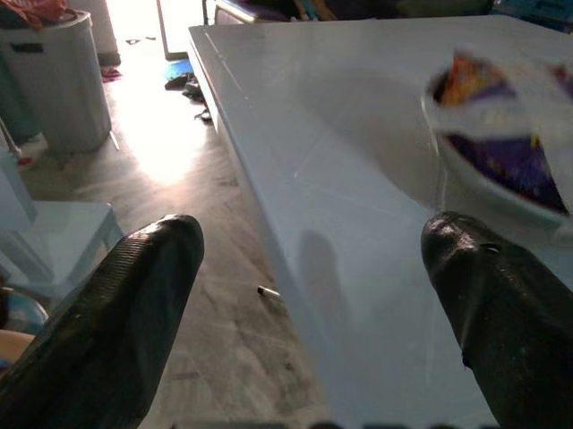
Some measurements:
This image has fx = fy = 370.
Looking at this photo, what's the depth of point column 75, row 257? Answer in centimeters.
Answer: 81.1 cm.
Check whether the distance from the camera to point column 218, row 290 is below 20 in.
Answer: No.
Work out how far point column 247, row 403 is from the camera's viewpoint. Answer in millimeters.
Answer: 847 mm.
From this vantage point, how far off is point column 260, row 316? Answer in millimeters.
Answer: 1015 mm.
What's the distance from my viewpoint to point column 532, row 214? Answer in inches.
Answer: 7.8 in.
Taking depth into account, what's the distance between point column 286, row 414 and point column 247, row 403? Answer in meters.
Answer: 0.093 m.
